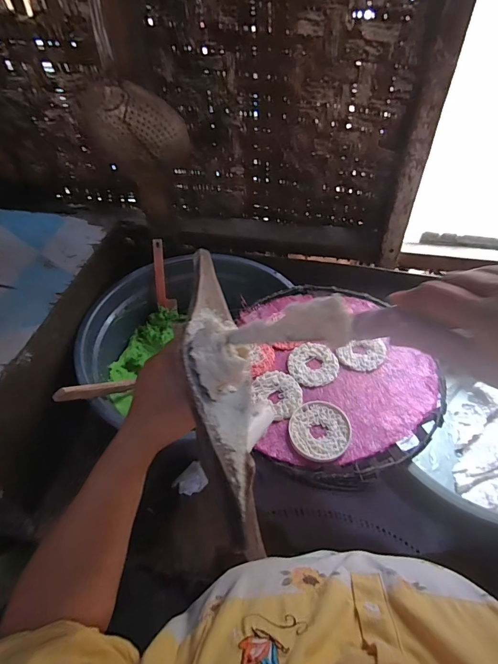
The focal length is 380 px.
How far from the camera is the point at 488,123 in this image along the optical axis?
1018mm

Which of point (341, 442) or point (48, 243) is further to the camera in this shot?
point (48, 243)

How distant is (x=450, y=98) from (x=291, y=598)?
1.269 metres

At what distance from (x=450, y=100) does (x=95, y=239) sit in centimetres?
103.7

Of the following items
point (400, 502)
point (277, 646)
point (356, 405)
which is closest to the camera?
point (277, 646)

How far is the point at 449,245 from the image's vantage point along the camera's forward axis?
2.788 ft

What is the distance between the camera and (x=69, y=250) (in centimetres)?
72.6

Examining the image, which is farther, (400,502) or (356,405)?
(400,502)

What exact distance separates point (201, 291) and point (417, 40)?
61.4 centimetres

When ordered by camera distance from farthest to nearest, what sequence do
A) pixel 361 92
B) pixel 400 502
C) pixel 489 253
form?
pixel 489 253 → pixel 361 92 → pixel 400 502

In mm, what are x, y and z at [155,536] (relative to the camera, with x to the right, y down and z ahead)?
(-149, 326, 607)

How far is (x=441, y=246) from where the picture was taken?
2.801 ft

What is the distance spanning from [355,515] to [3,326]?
2.141 ft

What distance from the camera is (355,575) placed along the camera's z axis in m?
0.327

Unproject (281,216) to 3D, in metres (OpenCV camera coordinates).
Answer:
(0.080, -0.287, 0.942)

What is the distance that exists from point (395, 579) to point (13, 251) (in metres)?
0.792

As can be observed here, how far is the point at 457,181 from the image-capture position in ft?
3.801

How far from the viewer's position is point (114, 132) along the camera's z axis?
65.7 centimetres

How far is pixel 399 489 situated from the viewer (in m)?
0.641

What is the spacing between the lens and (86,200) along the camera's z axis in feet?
3.314

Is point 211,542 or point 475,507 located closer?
point 475,507

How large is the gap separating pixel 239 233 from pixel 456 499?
0.732 meters

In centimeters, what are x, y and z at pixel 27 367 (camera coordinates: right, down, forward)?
(-33.6, 5.3, 57.6)
